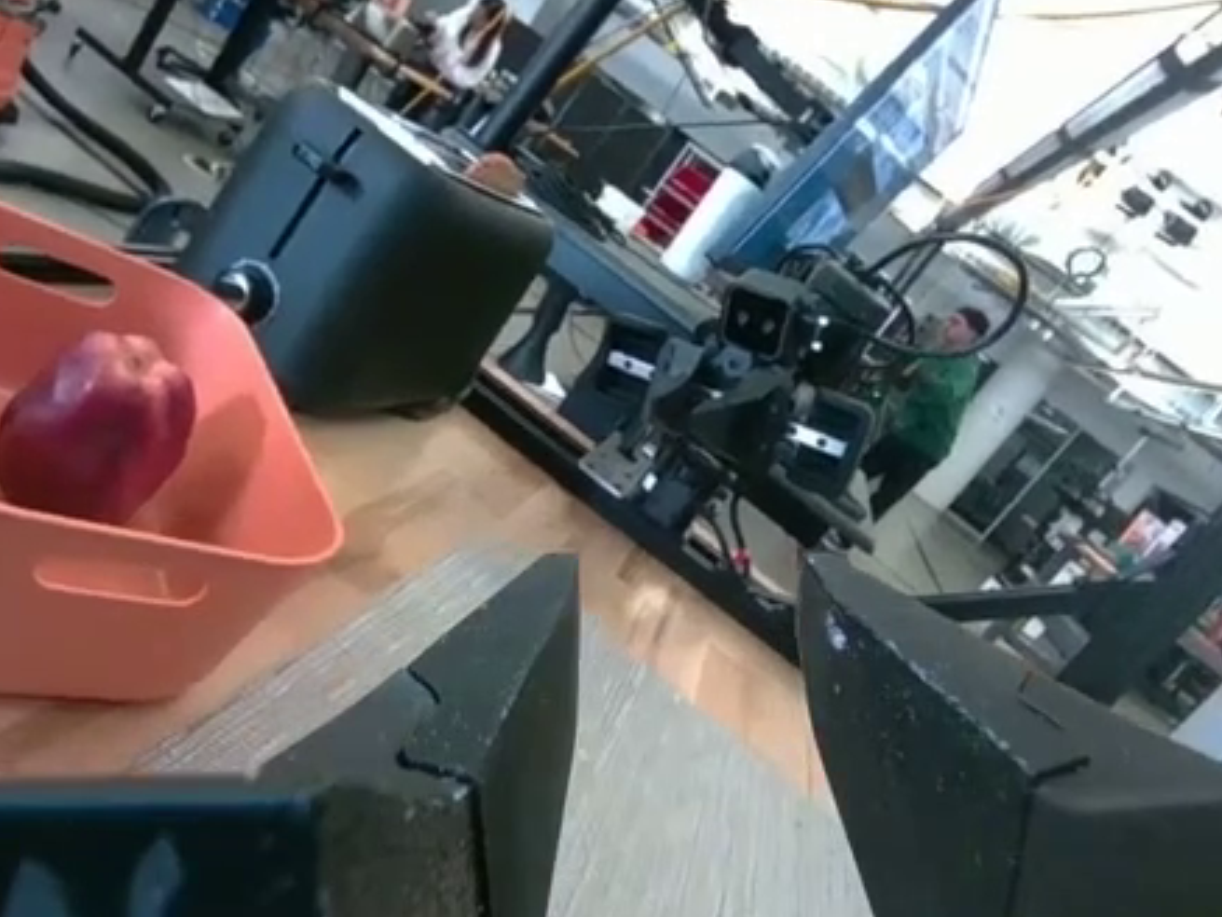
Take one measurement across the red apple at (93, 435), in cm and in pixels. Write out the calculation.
Physical size ≈ 5.8 cm
Edge pixels: (36, 378), (153, 494)
Size in the image = √((153 - 36)² + (494 - 378)²) = 165 px
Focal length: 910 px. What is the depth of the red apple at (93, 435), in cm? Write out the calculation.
Distance = focal length · physical size / size in the image = 910 · 5.8 / 165 = 32.0 cm
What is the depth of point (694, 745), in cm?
52.9
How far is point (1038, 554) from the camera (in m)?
4.587
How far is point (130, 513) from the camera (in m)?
0.349
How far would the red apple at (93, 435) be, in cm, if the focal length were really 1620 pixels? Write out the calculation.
Distance = focal length · physical size / size in the image = 1620 · 5.8 / 165 = 56.9 cm
